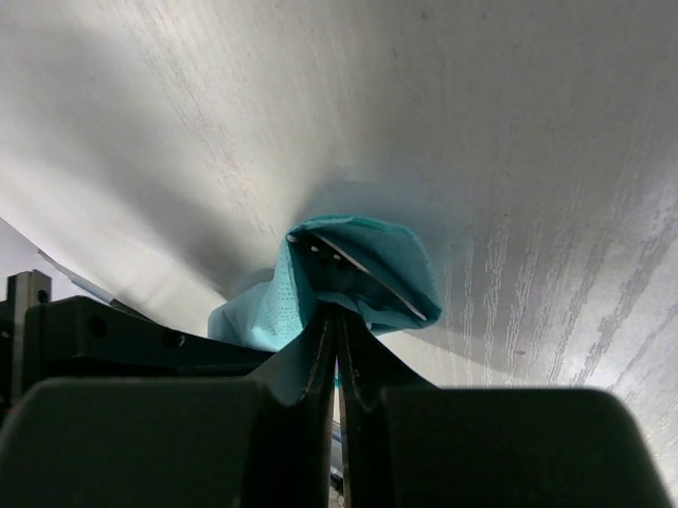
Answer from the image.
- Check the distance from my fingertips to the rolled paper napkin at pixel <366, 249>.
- 4.4 centimeters
